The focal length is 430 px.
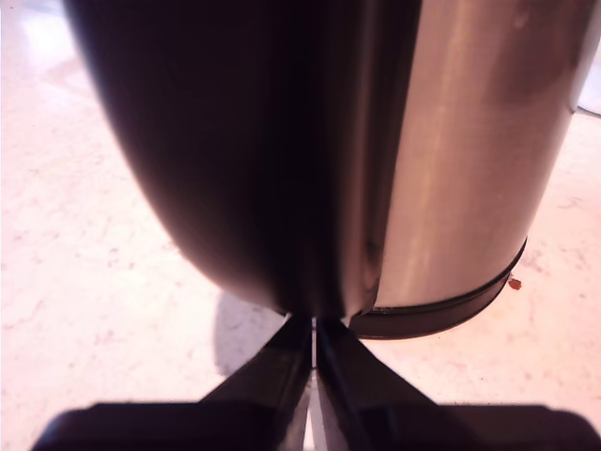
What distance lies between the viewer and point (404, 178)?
126 millimetres

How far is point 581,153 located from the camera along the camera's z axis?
1.026 feet

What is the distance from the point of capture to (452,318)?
0.181 m

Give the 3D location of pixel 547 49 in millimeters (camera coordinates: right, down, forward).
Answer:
(63, -46, 112)

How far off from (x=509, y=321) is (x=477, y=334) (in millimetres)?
18

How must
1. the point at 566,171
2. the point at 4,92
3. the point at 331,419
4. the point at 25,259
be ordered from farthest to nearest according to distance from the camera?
1. the point at 4,92
2. the point at 566,171
3. the point at 25,259
4. the point at 331,419

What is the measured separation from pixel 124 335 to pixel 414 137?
14.1 centimetres

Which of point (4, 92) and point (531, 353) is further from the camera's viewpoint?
point (4, 92)

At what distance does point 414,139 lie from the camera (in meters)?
0.118

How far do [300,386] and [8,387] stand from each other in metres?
0.129

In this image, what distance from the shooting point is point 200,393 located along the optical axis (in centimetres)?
15.9

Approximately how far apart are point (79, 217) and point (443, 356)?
0.204 m

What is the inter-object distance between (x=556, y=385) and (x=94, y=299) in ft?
0.646

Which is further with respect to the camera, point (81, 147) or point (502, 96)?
point (81, 147)

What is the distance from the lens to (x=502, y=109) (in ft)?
0.386

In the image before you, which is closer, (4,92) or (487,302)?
(487,302)

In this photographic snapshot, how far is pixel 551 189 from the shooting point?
276mm

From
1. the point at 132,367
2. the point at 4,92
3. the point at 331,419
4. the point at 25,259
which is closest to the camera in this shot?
the point at 331,419

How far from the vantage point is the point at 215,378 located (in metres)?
0.164

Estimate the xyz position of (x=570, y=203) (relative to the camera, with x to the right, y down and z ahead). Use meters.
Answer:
(0.162, -0.013, 0.263)

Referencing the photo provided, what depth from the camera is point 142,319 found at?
0.185 m

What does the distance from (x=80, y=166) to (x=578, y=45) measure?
280 millimetres

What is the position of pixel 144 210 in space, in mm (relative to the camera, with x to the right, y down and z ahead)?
(-94, -8, 248)
